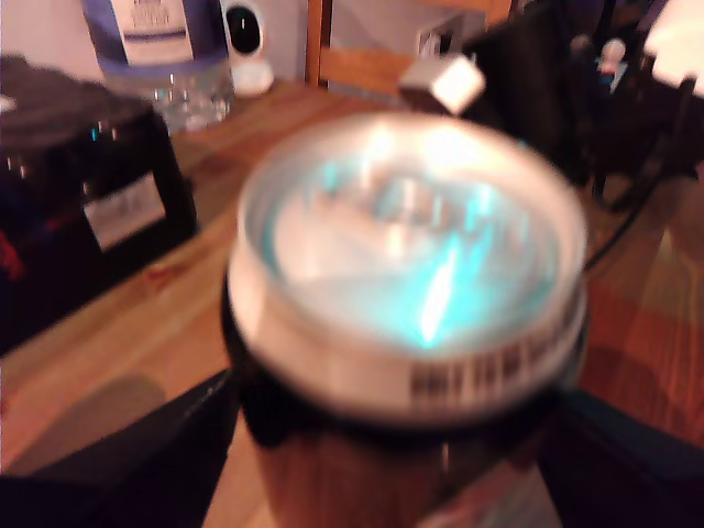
1. Determine whether the shrink-wrapped black multipack near (77, 187) is positioned at a distance of less than 53 centimetres from the camera. (Y/N)
Y
2. Compute the depth of the spot at (77, 326) in camera coordinates. (Unit: cm) Don't use digits.
Thirty-seven centimetres
3. please estimate depth for the spot at (76, 502)
(Unit: cm) Don't use digits.
Seven centimetres
4. Is the spot at (121, 70) less than 40 centimetres from the camera? (Y/N)
N
